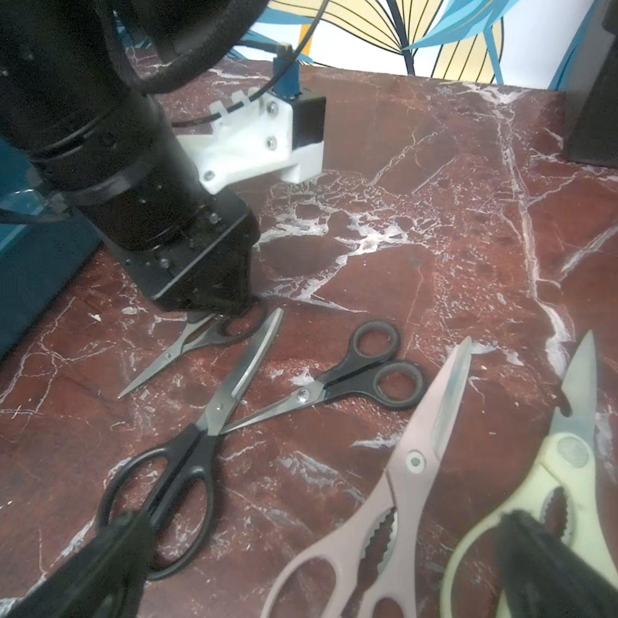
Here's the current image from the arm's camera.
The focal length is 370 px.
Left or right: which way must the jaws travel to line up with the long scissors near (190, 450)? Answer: left
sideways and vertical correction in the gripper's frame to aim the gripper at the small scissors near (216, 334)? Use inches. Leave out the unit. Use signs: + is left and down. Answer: (+3.2, +1.7)
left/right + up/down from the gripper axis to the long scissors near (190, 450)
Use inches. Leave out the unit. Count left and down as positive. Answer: (+3.2, +3.1)
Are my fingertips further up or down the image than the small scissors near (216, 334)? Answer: down
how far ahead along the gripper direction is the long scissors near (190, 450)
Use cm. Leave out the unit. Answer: 10.4
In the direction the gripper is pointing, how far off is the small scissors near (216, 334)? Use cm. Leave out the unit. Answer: 17.8
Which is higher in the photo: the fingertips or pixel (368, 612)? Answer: the fingertips
